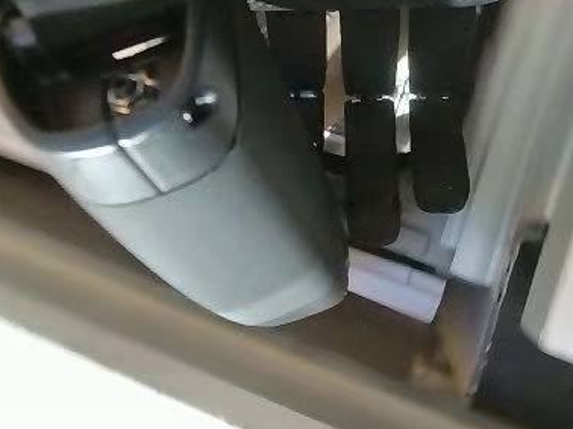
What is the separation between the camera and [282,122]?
0.224 feet

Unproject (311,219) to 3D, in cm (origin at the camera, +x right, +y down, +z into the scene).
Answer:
(0.4, 0.1, 7.7)

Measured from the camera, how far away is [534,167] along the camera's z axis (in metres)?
0.104

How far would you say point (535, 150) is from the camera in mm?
104

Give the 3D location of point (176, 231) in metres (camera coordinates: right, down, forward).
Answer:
(-0.016, 0.002, 0.069)

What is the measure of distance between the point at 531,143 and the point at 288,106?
0.222 feet

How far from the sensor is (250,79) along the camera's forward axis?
0.062m

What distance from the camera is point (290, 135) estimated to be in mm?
71

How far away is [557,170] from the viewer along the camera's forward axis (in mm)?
99

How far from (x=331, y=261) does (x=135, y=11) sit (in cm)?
4.9

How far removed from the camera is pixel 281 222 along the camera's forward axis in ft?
0.239

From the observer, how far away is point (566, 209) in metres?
0.093

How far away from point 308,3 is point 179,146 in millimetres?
36

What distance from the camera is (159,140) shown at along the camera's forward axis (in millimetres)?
56

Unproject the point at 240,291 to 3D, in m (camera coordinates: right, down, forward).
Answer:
(-0.008, 0.013, 0.079)

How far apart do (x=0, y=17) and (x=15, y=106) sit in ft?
0.035

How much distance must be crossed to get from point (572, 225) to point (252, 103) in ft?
0.237
